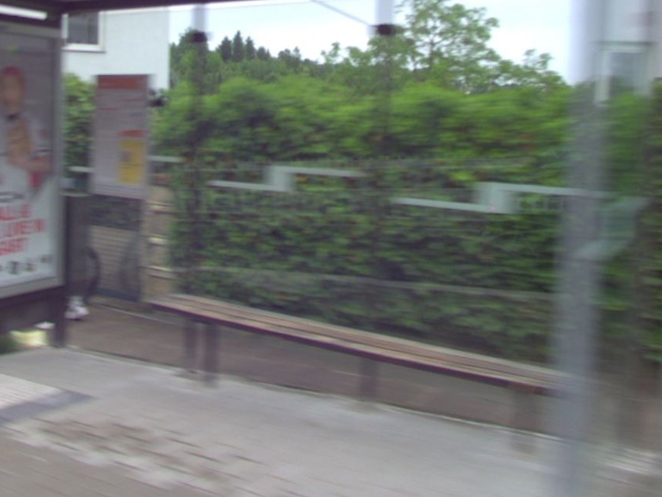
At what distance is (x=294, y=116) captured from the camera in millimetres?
6812

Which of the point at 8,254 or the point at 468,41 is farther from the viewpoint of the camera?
the point at 468,41

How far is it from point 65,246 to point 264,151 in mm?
2142

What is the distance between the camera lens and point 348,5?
435 cm

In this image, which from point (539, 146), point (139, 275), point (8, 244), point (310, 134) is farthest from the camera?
point (139, 275)

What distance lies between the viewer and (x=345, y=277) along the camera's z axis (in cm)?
667

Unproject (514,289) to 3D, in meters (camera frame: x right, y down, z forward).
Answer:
(1.33, 0.28, 6.19)

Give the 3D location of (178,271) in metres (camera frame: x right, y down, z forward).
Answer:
(-1.51, 0.23, 7.62)

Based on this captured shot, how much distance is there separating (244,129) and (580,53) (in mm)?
4610

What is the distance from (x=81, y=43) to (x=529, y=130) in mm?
3342

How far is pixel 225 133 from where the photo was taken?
699 centimetres

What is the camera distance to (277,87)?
7.06 metres

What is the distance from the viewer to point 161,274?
7848 mm

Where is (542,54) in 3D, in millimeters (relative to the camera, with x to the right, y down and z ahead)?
(8150, -7415, 31638)

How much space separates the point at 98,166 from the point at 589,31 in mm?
3625

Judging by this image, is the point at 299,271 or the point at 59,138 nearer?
the point at 59,138

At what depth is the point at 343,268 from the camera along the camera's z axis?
6750 mm

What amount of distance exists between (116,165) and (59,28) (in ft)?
3.53

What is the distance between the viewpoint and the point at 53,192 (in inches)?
211

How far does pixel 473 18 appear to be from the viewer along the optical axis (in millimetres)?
34053

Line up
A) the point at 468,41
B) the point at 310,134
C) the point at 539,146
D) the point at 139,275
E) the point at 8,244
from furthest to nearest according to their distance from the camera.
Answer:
the point at 468,41 → the point at 139,275 → the point at 310,134 → the point at 539,146 → the point at 8,244

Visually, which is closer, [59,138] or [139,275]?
[59,138]

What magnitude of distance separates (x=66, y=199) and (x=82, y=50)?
108 cm
